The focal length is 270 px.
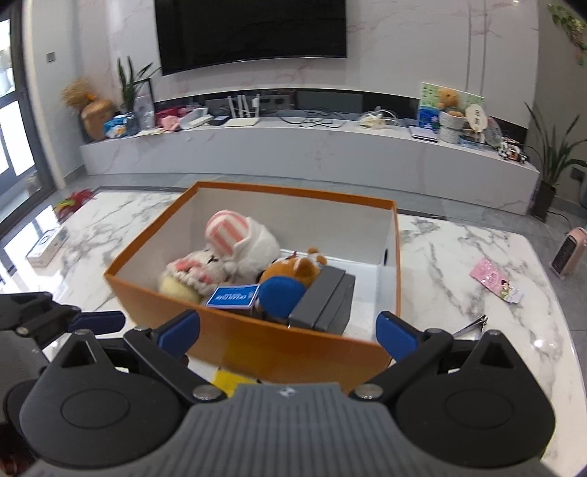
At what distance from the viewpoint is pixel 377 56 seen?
118.9 centimetres

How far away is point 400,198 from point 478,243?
98.2cm

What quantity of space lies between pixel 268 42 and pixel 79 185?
6.543 ft

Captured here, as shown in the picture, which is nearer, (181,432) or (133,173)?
(181,432)

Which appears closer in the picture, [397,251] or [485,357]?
[485,357]

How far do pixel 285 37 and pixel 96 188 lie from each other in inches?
70.71

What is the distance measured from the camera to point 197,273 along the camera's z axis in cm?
30.8

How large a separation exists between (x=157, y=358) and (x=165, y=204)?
1.937 feet

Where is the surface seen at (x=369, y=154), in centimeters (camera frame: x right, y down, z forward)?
(41.8, -48.6, 134.4)

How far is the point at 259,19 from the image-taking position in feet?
3.683

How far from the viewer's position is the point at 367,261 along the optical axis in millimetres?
405

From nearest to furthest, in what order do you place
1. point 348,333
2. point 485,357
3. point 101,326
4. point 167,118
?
point 485,357 < point 101,326 < point 348,333 < point 167,118

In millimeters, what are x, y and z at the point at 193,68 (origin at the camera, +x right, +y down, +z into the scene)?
(-609, -1136, 1399)

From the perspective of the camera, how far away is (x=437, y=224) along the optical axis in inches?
19.29

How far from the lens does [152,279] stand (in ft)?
1.083

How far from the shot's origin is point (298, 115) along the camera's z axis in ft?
5.000

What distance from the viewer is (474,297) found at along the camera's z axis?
343 mm

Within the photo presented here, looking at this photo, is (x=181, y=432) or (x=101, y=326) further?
(x=101, y=326)

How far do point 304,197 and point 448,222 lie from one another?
1.081ft

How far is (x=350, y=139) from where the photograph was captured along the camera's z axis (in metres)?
1.325

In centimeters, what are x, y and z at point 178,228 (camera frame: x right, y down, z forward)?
(-16.2, -2.7, 37.7)

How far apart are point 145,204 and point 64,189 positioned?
2264mm

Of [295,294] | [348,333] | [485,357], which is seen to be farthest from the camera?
[348,333]
